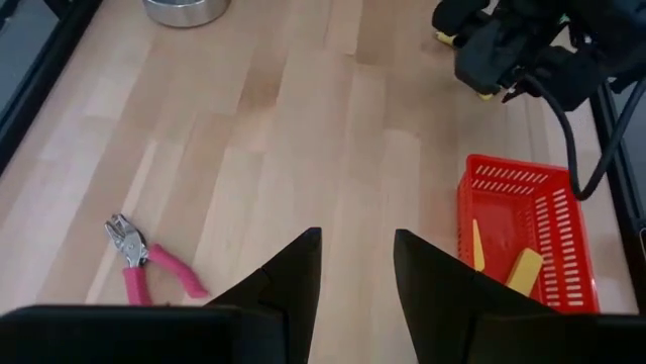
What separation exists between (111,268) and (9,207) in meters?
0.142

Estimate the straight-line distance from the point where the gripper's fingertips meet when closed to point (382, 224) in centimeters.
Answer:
26.9

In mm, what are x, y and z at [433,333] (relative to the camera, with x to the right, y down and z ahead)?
(25, 34, 75)

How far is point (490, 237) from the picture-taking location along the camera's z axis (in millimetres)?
369

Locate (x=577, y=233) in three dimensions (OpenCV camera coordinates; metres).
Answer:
(0.246, 0.047, 0.316)

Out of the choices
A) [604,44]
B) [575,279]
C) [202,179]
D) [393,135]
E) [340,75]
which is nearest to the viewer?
[604,44]

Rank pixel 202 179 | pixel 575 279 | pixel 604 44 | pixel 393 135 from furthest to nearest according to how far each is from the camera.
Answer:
pixel 393 135 > pixel 202 179 > pixel 575 279 > pixel 604 44

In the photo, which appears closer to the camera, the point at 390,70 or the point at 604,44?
the point at 604,44

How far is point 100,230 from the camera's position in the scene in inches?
13.91

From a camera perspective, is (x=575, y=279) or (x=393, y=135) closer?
(x=575, y=279)

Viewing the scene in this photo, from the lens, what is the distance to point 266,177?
0.388 m

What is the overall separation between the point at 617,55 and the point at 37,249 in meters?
0.566

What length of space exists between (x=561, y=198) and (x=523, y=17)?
0.187m

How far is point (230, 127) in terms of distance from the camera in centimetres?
41.2

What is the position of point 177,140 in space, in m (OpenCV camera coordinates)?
(-0.184, -0.056, 0.402)

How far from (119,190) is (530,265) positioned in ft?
1.519

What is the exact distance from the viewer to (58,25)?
1.494ft

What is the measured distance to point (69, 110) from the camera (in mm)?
412

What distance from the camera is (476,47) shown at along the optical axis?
0.317 metres

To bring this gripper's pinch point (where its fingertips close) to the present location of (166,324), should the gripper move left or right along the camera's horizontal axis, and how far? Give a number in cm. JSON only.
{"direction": "left", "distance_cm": 2.7}

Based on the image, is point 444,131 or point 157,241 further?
point 444,131

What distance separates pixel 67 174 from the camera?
377 mm

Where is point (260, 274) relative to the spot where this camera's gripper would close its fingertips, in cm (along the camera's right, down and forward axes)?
(-2.4, 0.1, -3.8)

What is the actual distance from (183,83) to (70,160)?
0.164 meters

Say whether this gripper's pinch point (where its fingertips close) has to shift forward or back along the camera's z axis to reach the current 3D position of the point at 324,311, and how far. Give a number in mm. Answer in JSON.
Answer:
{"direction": "forward", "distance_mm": 223}

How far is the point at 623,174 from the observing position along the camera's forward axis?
407 mm

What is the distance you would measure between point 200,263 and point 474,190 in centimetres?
32.3
